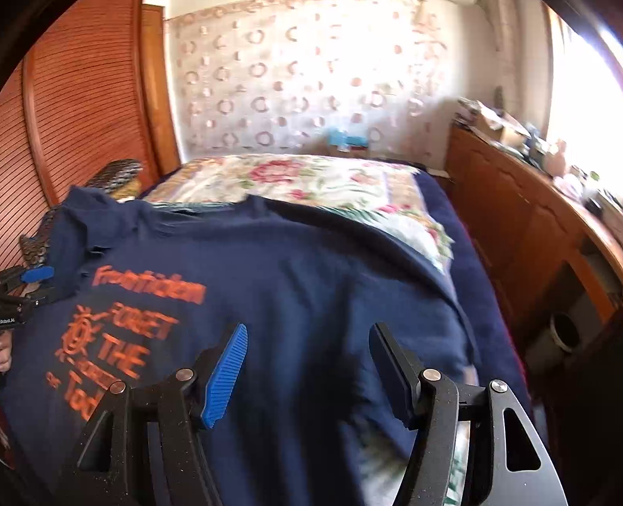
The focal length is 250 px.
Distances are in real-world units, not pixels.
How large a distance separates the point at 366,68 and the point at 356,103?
0.32m

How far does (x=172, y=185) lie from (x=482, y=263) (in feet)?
5.72

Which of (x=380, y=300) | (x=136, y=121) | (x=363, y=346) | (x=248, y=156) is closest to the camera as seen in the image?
(x=363, y=346)

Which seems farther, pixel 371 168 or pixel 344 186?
pixel 371 168

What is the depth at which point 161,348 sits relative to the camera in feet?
0.55

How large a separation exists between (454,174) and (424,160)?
0.31m

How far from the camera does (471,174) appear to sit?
1366 millimetres

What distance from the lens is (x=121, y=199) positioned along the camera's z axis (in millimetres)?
391

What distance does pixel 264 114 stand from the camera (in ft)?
5.94

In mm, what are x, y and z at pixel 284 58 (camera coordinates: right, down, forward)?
(-203, -1514, 1497)

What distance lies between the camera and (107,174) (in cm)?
36.8

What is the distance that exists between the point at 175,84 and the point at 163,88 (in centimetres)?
13.1

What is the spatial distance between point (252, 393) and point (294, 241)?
0.17 metres

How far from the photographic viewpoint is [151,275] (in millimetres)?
236

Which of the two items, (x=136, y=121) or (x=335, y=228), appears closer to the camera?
(x=335, y=228)

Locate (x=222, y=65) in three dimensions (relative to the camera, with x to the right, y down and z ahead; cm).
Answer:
(-72.6, -157.3, 153.7)

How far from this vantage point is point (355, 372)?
0.16 m

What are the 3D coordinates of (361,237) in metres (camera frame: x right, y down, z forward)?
(0.054, -0.017, 0.267)

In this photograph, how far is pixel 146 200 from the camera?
945 mm

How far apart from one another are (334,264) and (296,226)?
0.07 meters

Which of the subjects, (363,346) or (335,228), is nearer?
(363,346)

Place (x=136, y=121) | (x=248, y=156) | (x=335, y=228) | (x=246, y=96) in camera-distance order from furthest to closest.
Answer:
(x=246, y=96) → (x=248, y=156) → (x=136, y=121) → (x=335, y=228)

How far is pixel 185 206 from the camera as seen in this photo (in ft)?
1.17
